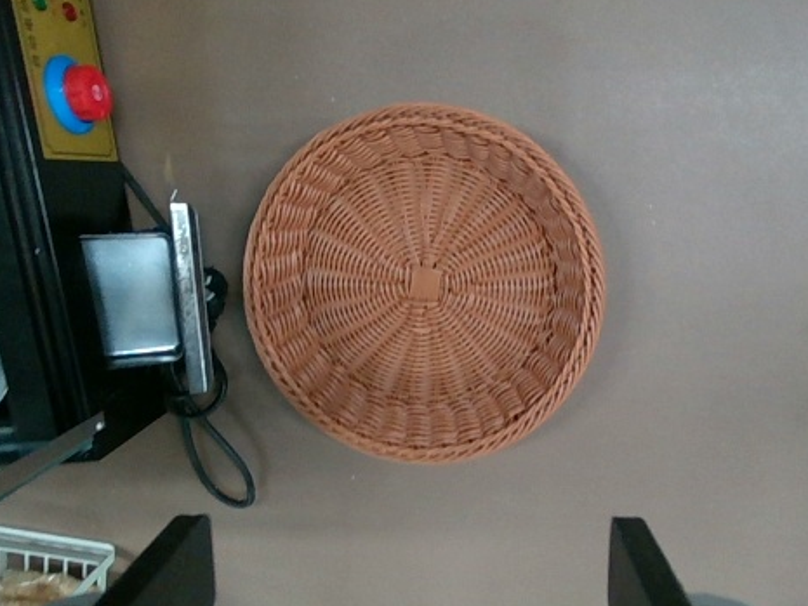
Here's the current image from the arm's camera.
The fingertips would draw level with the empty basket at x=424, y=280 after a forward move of 42 cm.
